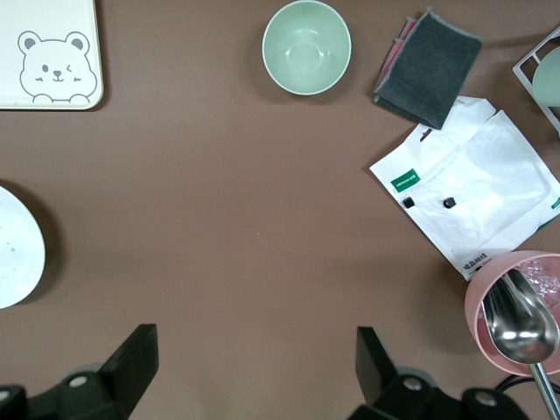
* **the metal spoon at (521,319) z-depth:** 0.52 m
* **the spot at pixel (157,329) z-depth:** 0.60 m
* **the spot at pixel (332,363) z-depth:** 0.61 m
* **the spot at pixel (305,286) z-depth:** 0.58 m
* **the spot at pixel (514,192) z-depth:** 0.53 m
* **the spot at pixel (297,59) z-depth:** 0.49 m
